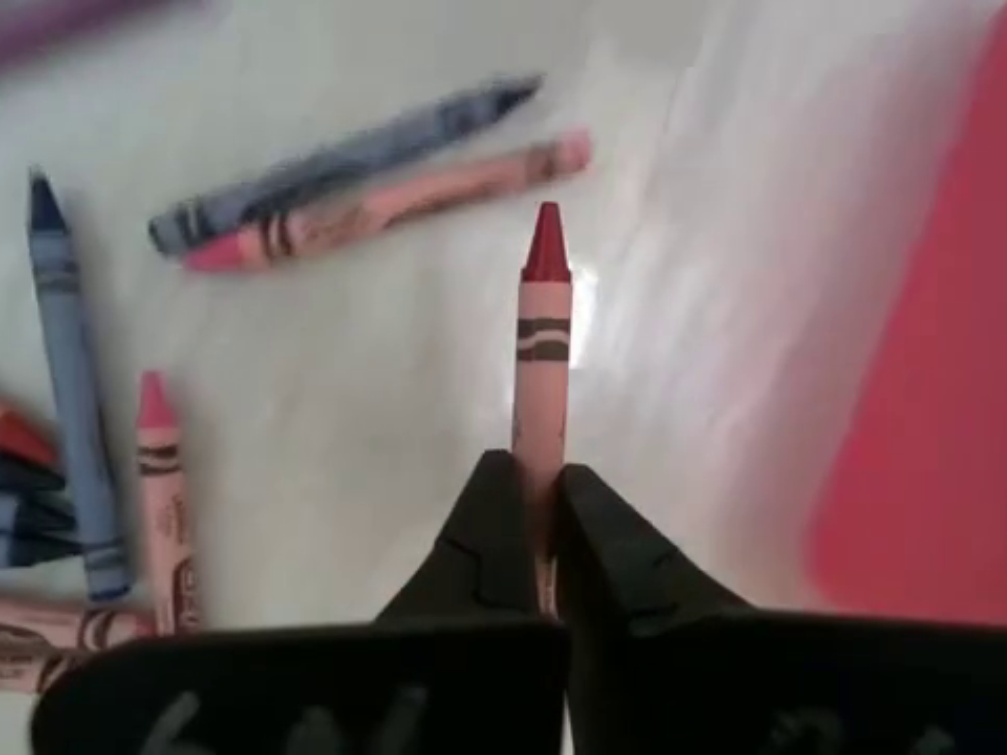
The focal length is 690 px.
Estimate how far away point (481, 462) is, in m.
0.10
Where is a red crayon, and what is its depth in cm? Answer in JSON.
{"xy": [544, 282], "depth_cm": 10.2}
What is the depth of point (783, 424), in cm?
17.3
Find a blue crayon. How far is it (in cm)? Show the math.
Pixel: (70, 349)
Endpoints: (38, 172), (111, 598)
Apparent size = √((111 − 38)² + (598 − 172)²) = 432 px
Physical size ≈ 9.0 cm
Distance from the camera = focal length × physical size ÷ apparent size = 690 × 9.0 ÷ 432 = 14.4 cm
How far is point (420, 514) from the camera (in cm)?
15.9
